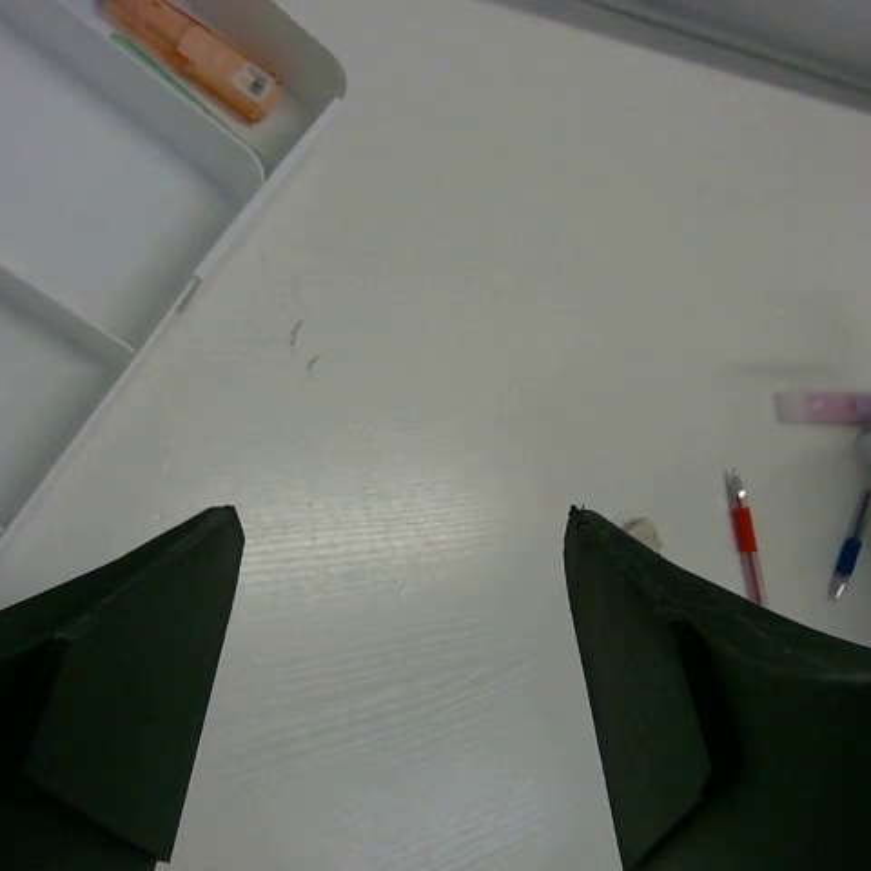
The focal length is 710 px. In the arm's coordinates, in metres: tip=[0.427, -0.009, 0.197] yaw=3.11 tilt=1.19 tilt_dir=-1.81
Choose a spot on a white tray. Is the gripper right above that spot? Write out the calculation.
White tray: at (44, 198)
Where the gripper would land: (219, 583)
Offset right in the image ~ -0.086 m
Offset up in the image ~ 0.155 m
Image right, in the arm's axes = (cos(yaw), sin(yaw)) = (cos(3.11), sin(3.11)) = (-1.000, 0.032)
Image up, in the arm's axes = (-sin(yaw), cos(yaw)) = (-0.032, -1.000)
Move = offset right * image right + offset up * image up = -0.086 * (-1.000, 0.032) + 0.155 * (-0.032, -1.000) = (0.081, -0.158) m
Goal = tip + move = (0.427, -0.009) + (0.081, -0.158) = (0.508, -0.167) m
Length of the move = sqrt(0.081**2 + (-0.158)**2) = 0.178 m
Lined up (within 0.02 m)? 0.178 >= 0.02, so no
